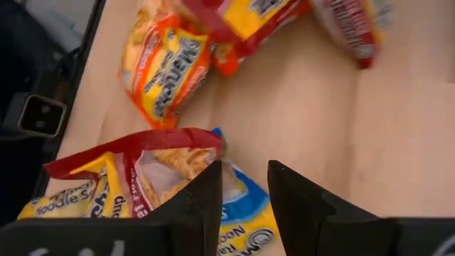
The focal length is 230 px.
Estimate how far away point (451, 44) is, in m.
0.195
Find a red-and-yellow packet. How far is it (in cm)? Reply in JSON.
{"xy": [166, 55], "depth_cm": 21.1}
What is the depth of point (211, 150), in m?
0.147
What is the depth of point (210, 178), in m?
0.084
